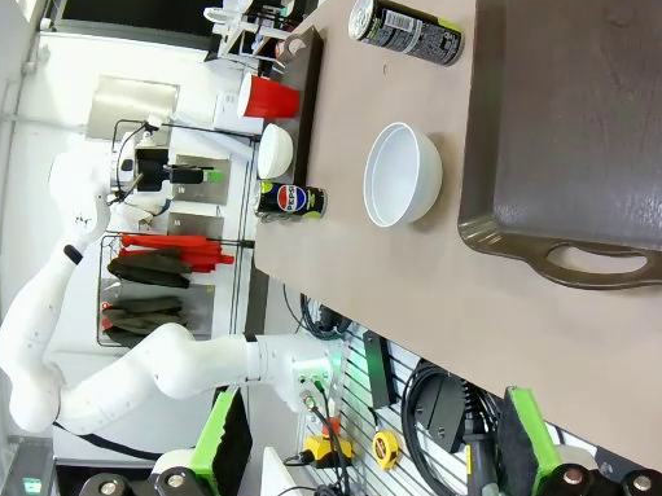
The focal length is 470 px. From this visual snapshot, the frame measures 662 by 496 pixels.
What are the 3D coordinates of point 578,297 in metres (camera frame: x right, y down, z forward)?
(0.182, 0.035, 0.313)

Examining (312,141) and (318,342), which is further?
(318,342)

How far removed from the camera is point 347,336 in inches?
38.42

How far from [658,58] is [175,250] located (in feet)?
13.801

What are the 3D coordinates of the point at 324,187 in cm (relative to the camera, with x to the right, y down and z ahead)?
(-1.1, -10.2, 78.1)

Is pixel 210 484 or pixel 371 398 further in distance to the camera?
pixel 371 398

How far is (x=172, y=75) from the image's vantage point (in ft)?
13.381

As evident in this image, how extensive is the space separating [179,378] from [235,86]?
12.874 ft

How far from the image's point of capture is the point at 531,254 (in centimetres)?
33.3

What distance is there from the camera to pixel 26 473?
325.3 centimetres

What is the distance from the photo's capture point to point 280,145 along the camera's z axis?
90.2 cm

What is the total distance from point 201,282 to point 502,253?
13.789 ft

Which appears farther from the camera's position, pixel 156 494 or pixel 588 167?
pixel 588 167

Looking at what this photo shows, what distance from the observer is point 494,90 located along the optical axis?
0.399m

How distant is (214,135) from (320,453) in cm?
383.5

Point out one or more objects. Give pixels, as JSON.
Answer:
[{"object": "mid-table bowl", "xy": [403, 172]}]

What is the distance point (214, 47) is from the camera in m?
4.163

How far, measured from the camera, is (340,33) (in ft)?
2.605
